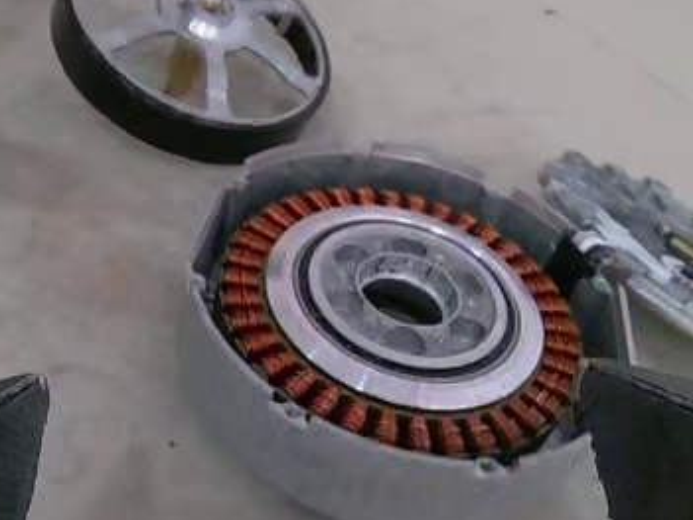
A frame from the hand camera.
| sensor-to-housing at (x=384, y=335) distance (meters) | 0.15 |
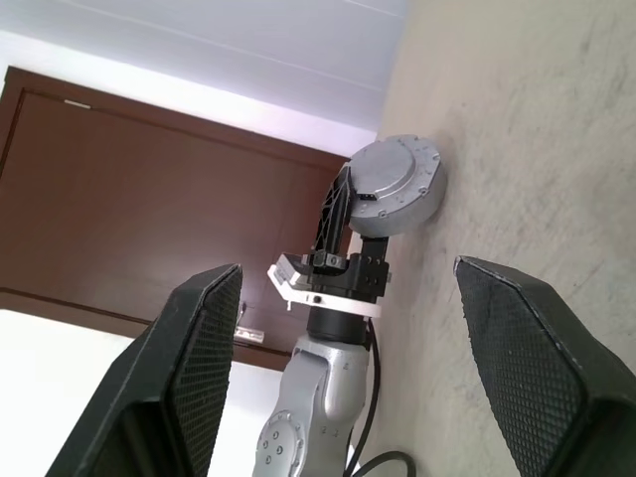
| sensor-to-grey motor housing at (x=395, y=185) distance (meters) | 0.28 |
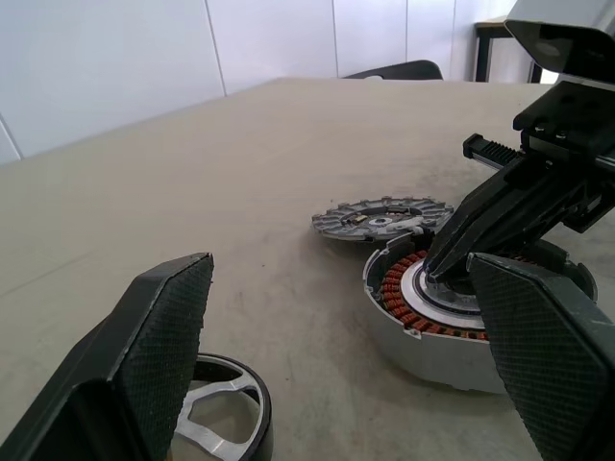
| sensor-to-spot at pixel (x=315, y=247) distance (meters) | 0.27 |
